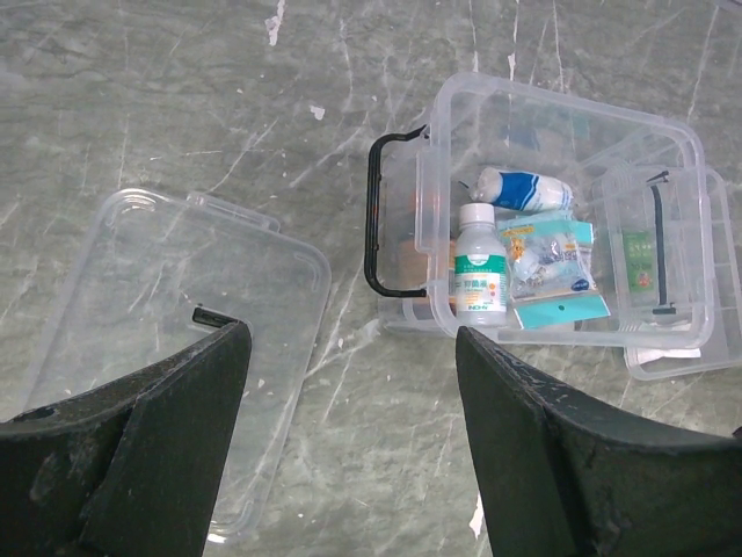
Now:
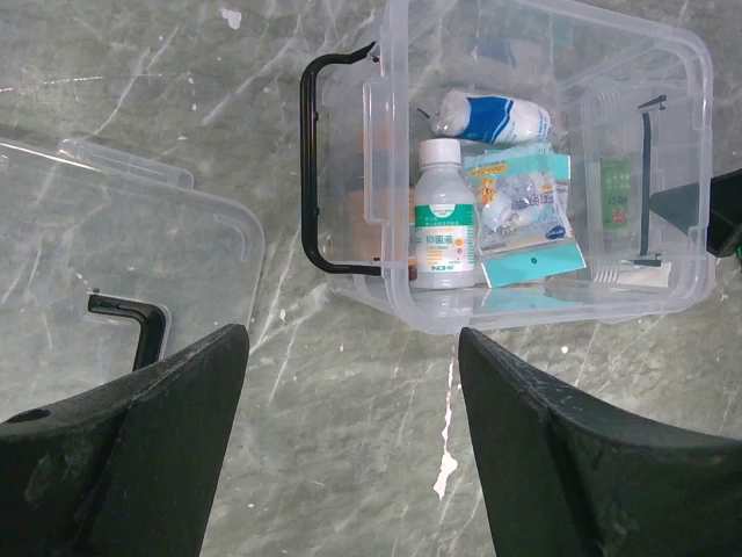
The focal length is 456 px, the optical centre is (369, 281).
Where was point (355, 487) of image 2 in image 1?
[395, 512]
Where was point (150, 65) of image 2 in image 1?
[255, 144]
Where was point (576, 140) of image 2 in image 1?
[599, 213]
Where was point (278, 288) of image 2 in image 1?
[338, 320]
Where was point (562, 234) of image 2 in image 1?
[586, 287]
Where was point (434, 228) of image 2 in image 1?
[471, 273]
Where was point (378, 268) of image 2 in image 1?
[424, 290]
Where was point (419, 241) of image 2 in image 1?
[458, 285]
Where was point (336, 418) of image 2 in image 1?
[381, 441]
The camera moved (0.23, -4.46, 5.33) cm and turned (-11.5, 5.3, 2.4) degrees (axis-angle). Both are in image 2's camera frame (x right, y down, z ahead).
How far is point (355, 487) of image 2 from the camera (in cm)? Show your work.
Match in image 1: (395, 512)
Lens distortion: small
Corrected for the turn = (395, 512) rotated by (11.5, -5.3, -2.4) degrees = (359, 406)
Disparity in y = 406 − 487 = -81 px
Pixels from centre = 406 − 281 = 125 px
Depth = (focal length × move down − pixels from centre × move ahead) / disparity = (456 × (-4.46) − 125 × 5.33) / (-81) = (-2033.76 − 666.25) / (-81) = -2700.01 / (-81) = 33.3 cm
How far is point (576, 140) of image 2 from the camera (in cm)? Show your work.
Match in image 1: (599, 213)
Lens distortion: small
Corrected for the turn = (599, 213) rotated by (11.5, -5.3, -2.4) degrees = (554, 111)
Disparity in y = 111 − 140 = -29 px
Pixels from centre = 111 − 281 = -170 px
Depth = (focal length × move down − pixels from centre × move ahead) / disparity = (456 × (-4.46) − (-170) × 5.33) / (-29) = (-2033.76 − (-906.1)) / (-29) = -1127.66 / (-29) = 38.9 cm
